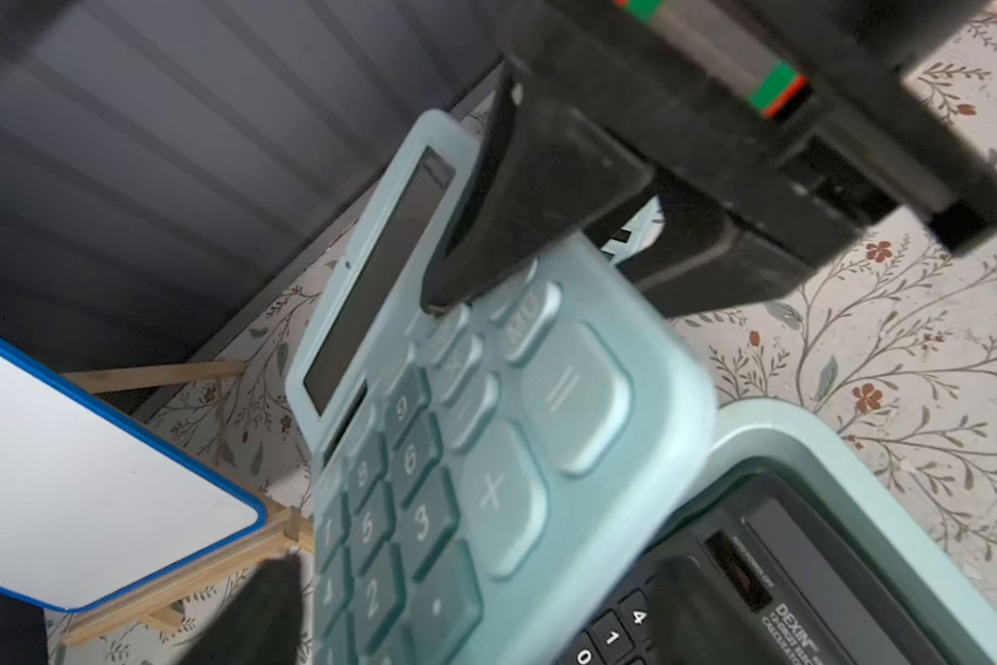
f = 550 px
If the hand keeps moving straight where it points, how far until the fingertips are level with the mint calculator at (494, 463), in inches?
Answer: 0.3 inches
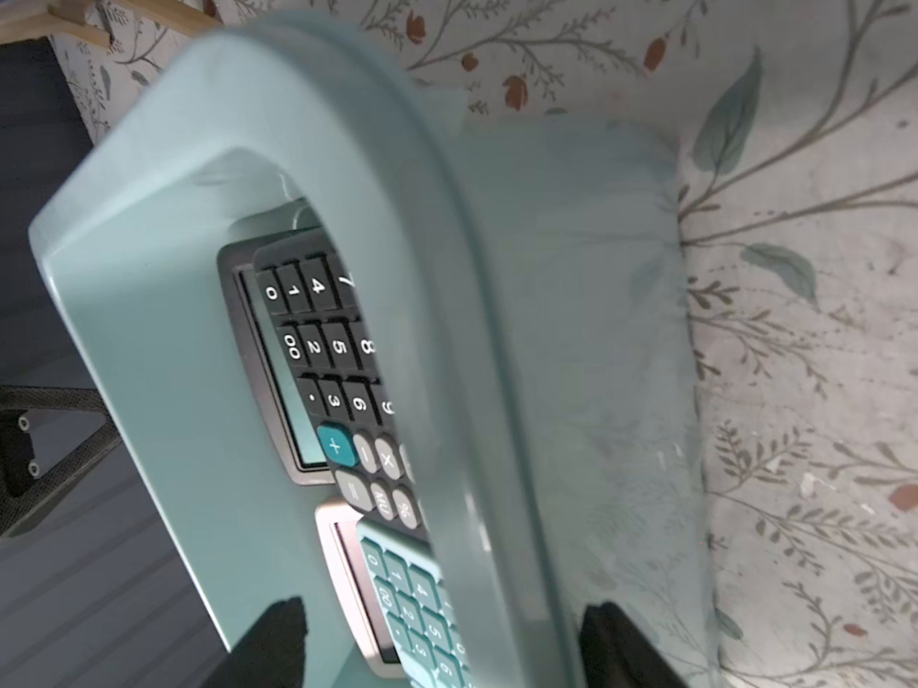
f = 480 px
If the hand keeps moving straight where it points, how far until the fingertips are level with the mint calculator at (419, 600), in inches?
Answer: 3.1 inches
